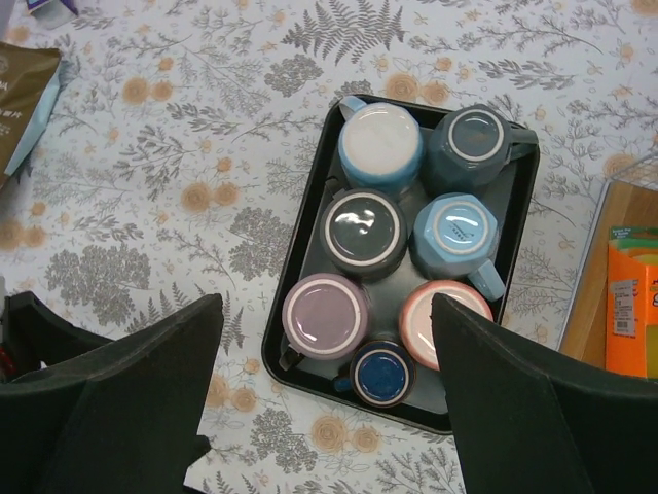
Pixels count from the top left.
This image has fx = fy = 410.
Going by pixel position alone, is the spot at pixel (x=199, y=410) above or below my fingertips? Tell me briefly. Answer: The spot at pixel (x=199, y=410) appears below the fingertips in the photo.
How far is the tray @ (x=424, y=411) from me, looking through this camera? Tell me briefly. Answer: Around 43.5 cm.
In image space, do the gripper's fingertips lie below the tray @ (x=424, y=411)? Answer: No.
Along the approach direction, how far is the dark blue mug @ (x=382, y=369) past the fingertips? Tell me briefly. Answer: Roughly 7.5 cm.
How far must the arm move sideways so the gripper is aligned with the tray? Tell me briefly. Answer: Should be 10.4 cm right.
